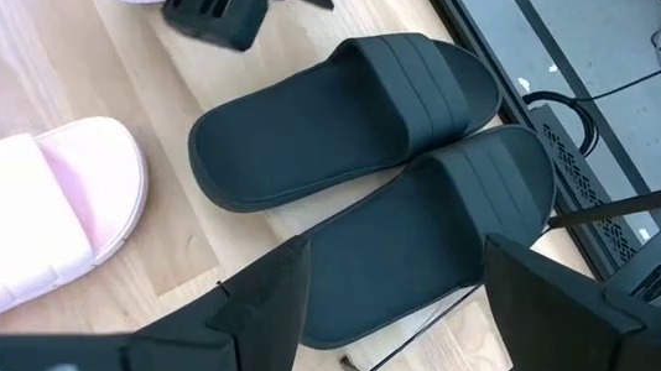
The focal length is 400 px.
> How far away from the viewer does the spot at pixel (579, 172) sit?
approx. 736 mm
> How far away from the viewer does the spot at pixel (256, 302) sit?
approx. 69 mm
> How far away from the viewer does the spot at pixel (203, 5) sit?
approx. 203 mm
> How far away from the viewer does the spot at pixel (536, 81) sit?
approx. 1490 mm
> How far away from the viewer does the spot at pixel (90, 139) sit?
approx. 297 mm
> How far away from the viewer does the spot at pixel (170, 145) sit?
approx. 328 mm
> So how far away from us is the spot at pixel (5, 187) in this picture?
approx. 253 mm
